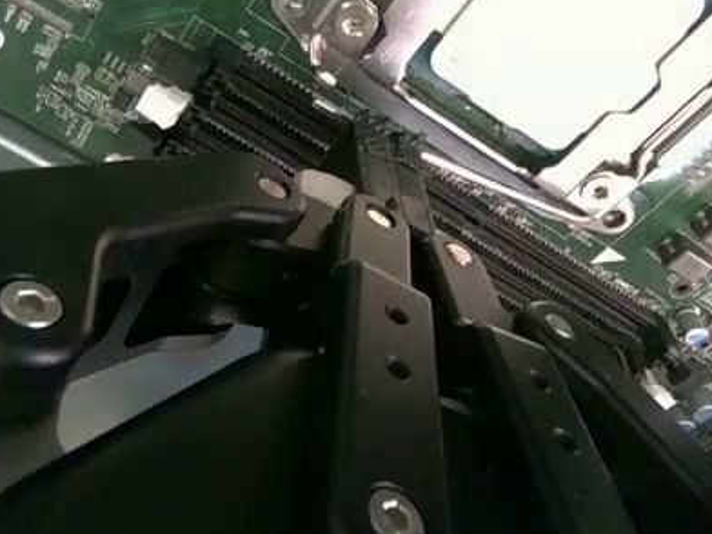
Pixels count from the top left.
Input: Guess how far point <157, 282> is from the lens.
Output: 103 millimeters
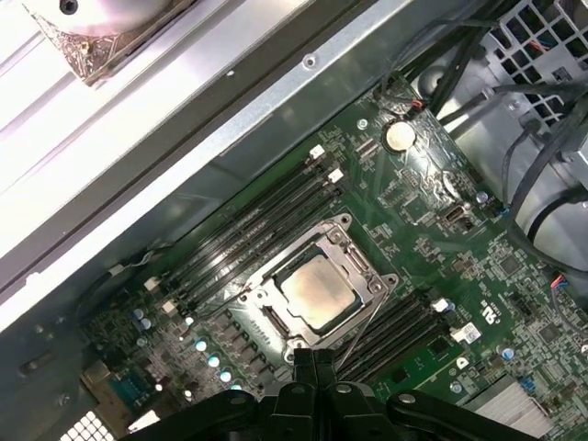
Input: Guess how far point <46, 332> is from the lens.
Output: 208 millimeters
